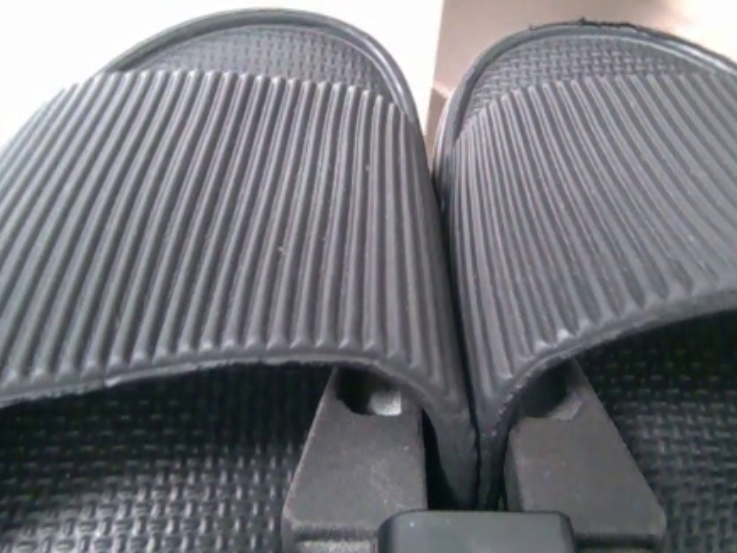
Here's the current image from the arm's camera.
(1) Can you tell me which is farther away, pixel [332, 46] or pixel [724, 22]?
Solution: pixel [724, 22]
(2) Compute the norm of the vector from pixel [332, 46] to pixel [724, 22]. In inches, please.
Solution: 20.2 inches
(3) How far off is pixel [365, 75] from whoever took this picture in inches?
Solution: 6.0 inches
